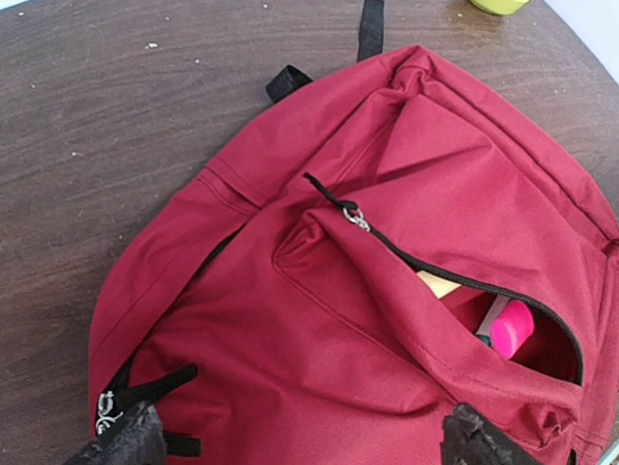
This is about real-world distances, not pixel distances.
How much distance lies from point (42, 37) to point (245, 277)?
36.7cm

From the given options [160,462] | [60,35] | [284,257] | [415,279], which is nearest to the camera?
[160,462]

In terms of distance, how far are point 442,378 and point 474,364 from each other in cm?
2.0

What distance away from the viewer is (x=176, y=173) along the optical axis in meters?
0.277

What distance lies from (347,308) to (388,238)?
0.148ft

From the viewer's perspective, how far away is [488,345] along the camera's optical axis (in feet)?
0.661

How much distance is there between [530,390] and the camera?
18.3cm

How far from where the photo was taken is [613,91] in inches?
19.38

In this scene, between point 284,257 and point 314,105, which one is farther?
point 314,105

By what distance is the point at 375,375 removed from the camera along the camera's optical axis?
19.9 cm

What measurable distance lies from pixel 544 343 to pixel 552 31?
1.951ft

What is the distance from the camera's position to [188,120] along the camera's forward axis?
0.299m

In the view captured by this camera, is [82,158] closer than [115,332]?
No

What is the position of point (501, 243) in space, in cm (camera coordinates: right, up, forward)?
(13.1, -0.8, 24.0)

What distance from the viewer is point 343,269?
21.1 centimetres

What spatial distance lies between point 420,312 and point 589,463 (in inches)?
7.91

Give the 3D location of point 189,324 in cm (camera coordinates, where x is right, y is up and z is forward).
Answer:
(-6.9, -5.3, 20.9)

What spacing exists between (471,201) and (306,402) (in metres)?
0.166

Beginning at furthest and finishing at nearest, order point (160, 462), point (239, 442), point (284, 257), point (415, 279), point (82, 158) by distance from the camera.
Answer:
point (82, 158) → point (284, 257) → point (415, 279) → point (239, 442) → point (160, 462)

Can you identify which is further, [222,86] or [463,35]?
[463,35]

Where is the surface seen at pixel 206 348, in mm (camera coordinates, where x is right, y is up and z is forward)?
(-55, -62, 194)

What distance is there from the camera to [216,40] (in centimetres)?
34.5

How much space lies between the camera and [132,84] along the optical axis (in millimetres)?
305
